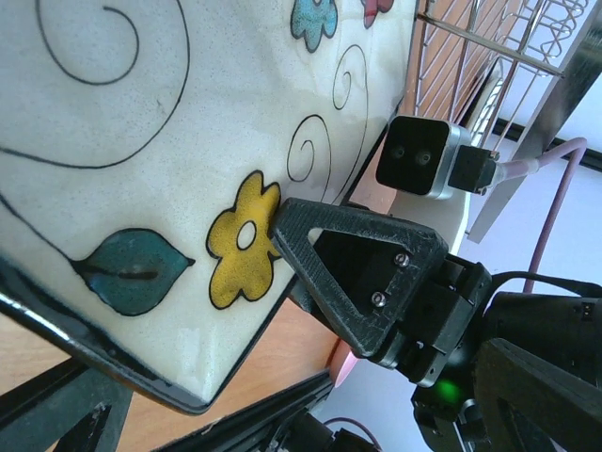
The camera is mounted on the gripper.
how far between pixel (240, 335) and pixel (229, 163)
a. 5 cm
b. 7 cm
b. 7 cm

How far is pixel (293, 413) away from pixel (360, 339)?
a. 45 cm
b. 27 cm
a. 45 cm

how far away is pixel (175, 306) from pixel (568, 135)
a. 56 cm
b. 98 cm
b. 98 cm

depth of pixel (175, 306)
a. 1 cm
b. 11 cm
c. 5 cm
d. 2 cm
b. 11 cm

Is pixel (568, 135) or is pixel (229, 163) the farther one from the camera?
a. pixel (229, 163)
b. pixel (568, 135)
b. pixel (568, 135)

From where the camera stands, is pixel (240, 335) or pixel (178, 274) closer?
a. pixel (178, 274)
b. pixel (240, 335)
a. pixel (178, 274)

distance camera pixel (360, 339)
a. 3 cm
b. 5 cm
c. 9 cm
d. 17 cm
d. 17 cm

